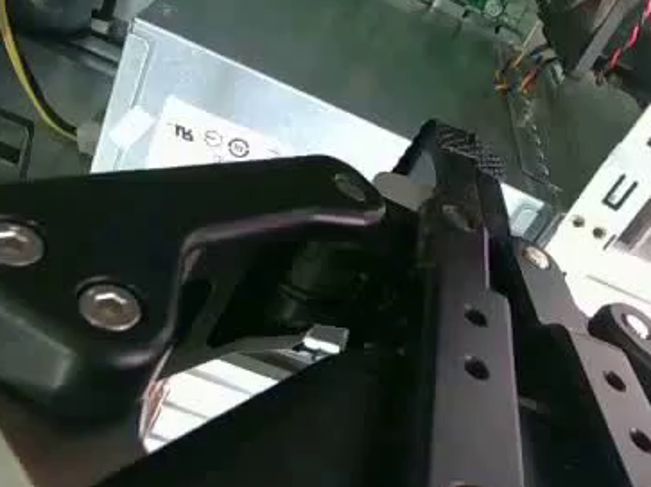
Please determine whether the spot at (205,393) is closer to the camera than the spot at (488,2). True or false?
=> False
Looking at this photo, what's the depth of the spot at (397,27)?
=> 29.0 centimetres
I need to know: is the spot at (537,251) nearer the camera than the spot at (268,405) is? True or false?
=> False
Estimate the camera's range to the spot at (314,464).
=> 7.2 centimetres
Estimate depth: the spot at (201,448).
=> 6.9 centimetres
